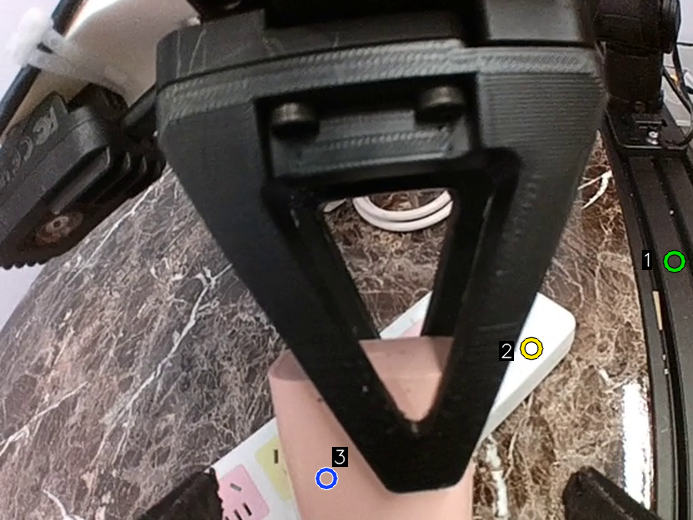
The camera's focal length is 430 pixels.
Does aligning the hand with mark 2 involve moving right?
yes
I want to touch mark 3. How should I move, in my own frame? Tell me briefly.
Head 1.5 cm left, 1.5 cm up and 0.6 cm back.
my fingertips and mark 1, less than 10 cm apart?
no
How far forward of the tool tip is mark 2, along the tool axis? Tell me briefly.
Mark 2 is 11.0 cm ahead.
